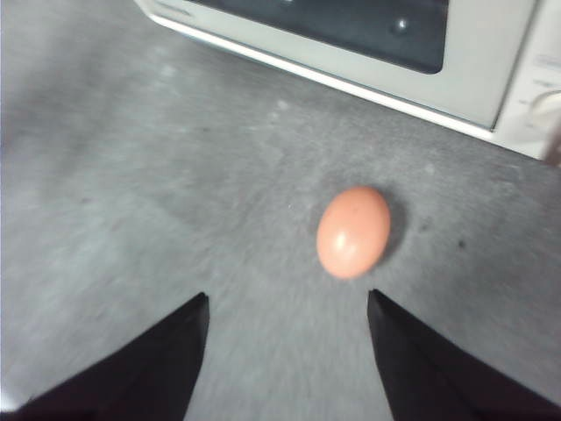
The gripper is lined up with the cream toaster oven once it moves 9.2 centimeters to the right and 6.4 centimeters up.
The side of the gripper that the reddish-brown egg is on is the right.
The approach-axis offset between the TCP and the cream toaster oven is 10.1 centimeters.
